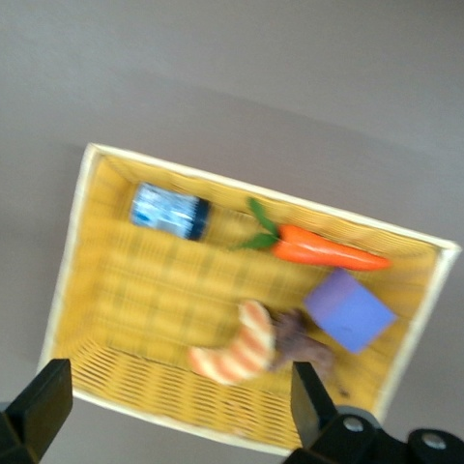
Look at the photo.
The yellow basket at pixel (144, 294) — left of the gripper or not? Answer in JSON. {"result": true}
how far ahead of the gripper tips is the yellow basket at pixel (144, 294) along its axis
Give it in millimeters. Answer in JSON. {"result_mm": 298}
